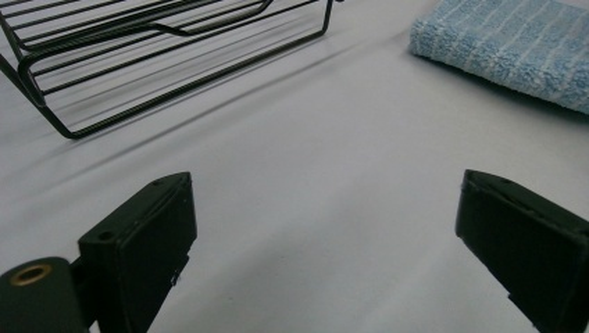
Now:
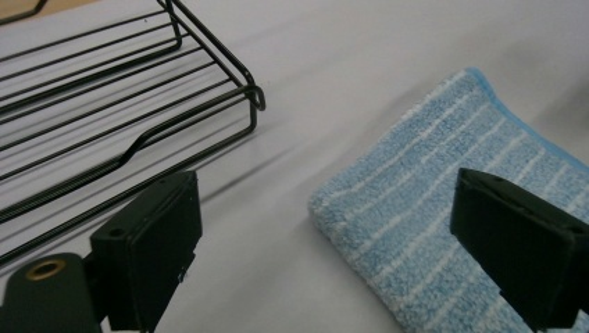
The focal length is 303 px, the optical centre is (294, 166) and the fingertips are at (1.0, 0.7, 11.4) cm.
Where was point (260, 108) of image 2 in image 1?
[339, 1]
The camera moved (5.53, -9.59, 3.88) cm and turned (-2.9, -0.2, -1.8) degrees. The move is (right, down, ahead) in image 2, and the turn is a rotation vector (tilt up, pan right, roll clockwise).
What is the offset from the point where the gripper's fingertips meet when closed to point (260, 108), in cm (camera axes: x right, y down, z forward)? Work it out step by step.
Match in image 1: (339, 1)
Lens distortion: small
Corrected for the turn = (339, 1) rotated by (2.9, 0.2, 1.8) degrees = (347, -18)
Parallax in y = -18 − 108 = -126 px
Pixels from centre = -18 − 166 = -184 px
Depth = (focal length × move down − pixels from centre × move ahead) / parallax = (303 × (-9.59) − (-184) × 3.88) / (-126) = (-2905.77 − (-713.92)) / (-126) = -2191.85 / (-126) = 17.4 cm
Right of the camera = (x − centre x) × depth / focal length = (260 − 294) × 17.4 / 303 = -2.0 cm
Down from the camera = (y − centre y) × depth / focal length = (108 − 166) × 17.4 / 303 = -3.3 cm
Offset = (right, down, depth) − fingertips = (-2.0, -3.3, 17.4) − (1.0, 0.7, 11.4) = (-3.0, -4.0, 6.0) cm
Between the fingers? no
